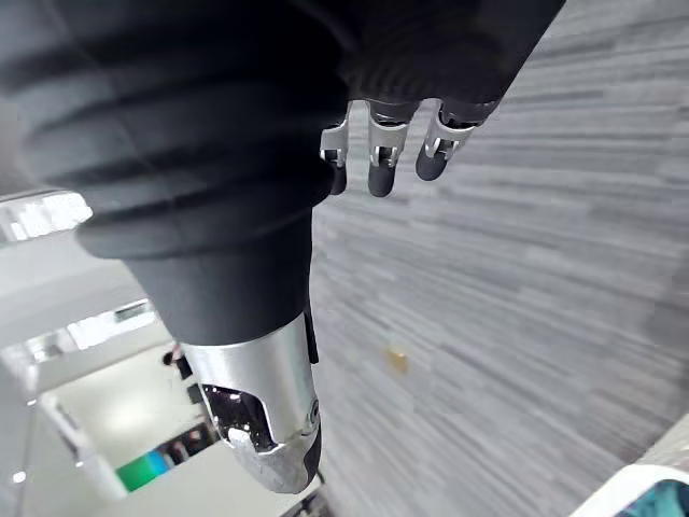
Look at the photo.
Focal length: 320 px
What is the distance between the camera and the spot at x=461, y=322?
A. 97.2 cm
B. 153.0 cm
A
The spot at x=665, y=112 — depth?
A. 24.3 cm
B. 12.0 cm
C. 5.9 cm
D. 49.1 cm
D
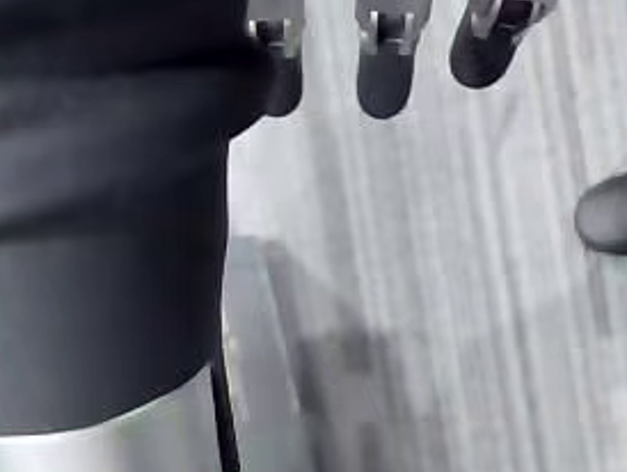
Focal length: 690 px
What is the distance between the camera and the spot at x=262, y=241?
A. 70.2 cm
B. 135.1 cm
A
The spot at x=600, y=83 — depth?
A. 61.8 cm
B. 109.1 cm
A
